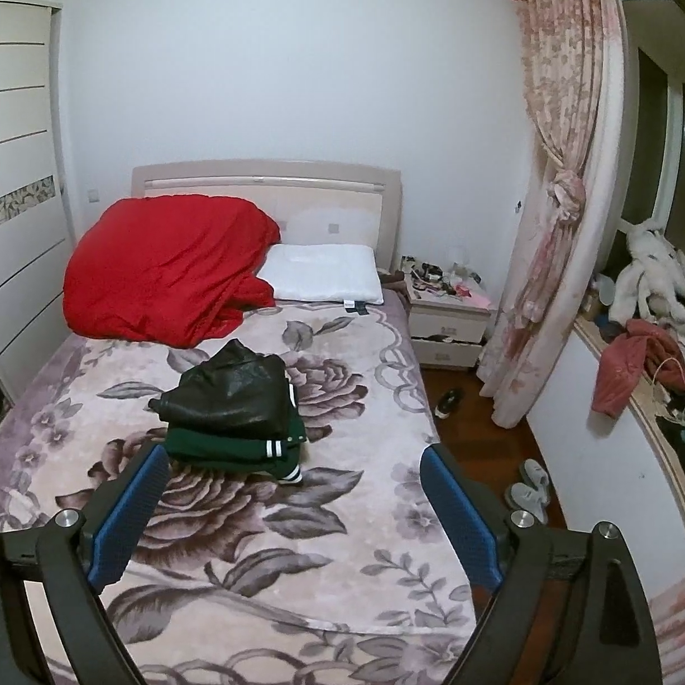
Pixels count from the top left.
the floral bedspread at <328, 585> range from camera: 67.6 centimetres
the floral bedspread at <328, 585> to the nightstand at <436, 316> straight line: 137.0 centimetres
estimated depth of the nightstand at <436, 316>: 163.4 centimetres
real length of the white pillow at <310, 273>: 56.2 centimetres
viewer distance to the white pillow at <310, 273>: 158.6 centimetres
